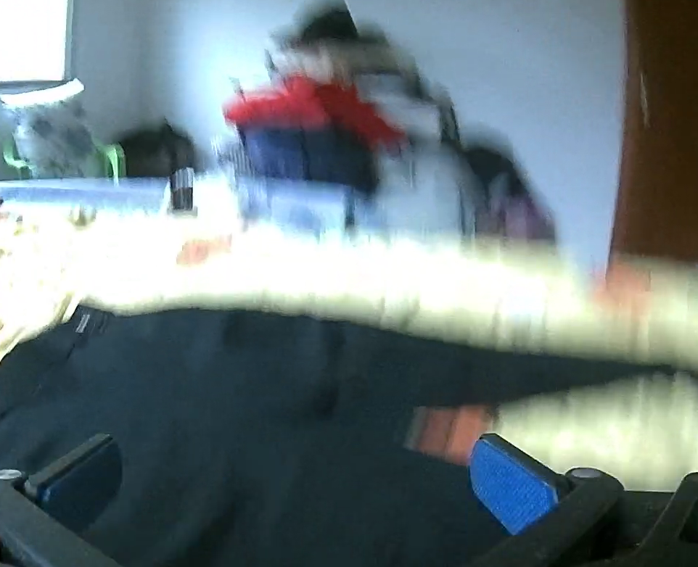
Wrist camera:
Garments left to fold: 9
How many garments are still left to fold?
9 garments
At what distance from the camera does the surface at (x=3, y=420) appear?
Roughly 1 foot.
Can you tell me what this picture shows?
A blurry view of a room from a gripper, with a dark garment spread on a pale patterned surface and a tall heap of what looks like clothes against the wall behind it.
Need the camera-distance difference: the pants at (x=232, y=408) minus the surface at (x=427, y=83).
Roughly -7 feet.
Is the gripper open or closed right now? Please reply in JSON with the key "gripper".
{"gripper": "open"}
